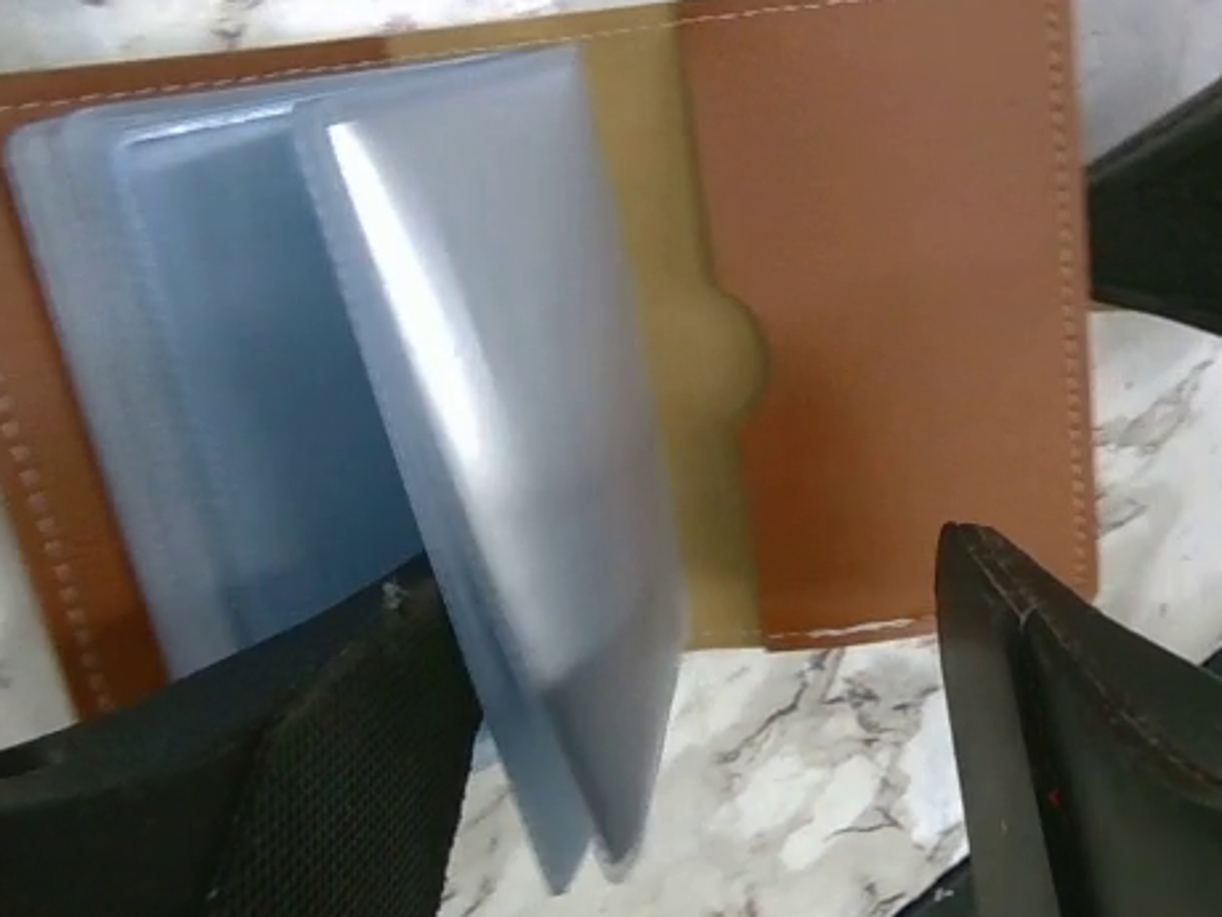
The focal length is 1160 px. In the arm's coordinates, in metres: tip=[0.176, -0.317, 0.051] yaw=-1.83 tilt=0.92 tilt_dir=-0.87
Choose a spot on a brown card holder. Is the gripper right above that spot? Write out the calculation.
Brown card holder: pixel (835, 118)
Where the gripper would land: (646, 519)
Offset right in the image ≈ 0.030 m
Offset up in the image ≈ 0.057 m
Image right, in the arm's axes = (cos(yaw), sin(yaw)) = (cos(-1.83), sin(-1.83)) = (-0.256, -0.967)
Image up, in the arm's axes = (-sin(yaw), cos(yaw)) = (0.967, -0.256)
Move = offset right * image right + offset up * image up = 0.030 * (-0.256, -0.967) + 0.057 * (0.967, -0.256) = (0.047, -0.044) m
Goal = tip + move = (0.176, -0.317) + (0.047, -0.044) = (0.223, -0.361) m
Length of the move = sqrt(0.047^2 + (-0.044)^2) = 0.064 m
Lined up (within 0.02 m)? 0.064 >= 0.02, so no
